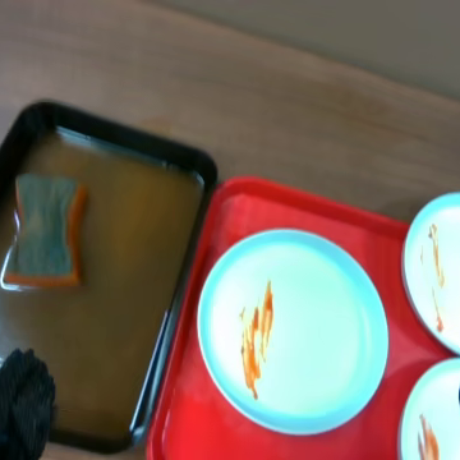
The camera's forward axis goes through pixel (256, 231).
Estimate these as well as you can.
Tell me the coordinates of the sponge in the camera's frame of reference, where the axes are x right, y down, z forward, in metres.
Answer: (-0.174, -0.029, 0.353)
